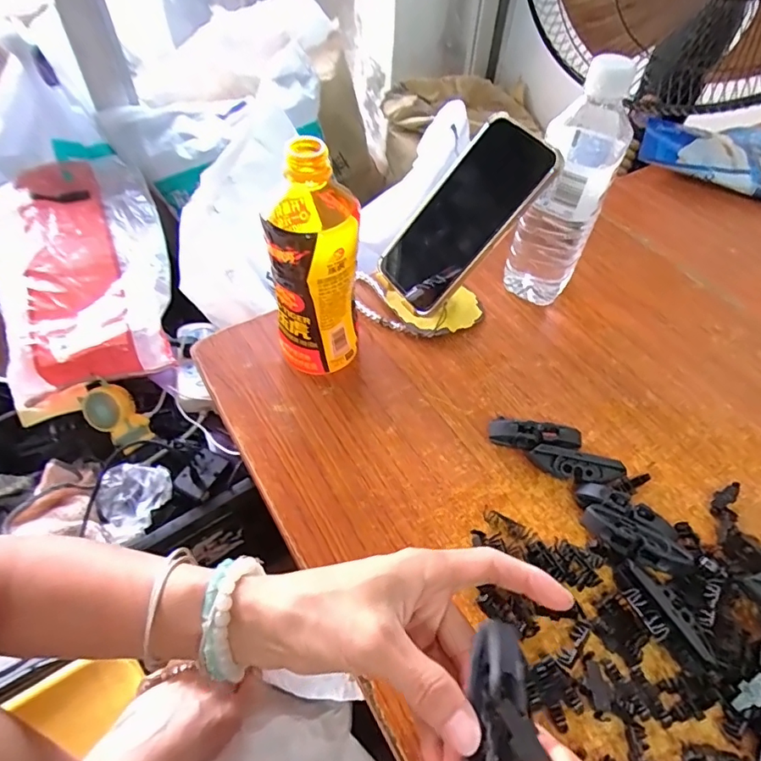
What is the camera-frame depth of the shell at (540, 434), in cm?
40.1
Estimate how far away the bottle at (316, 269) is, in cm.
39.1
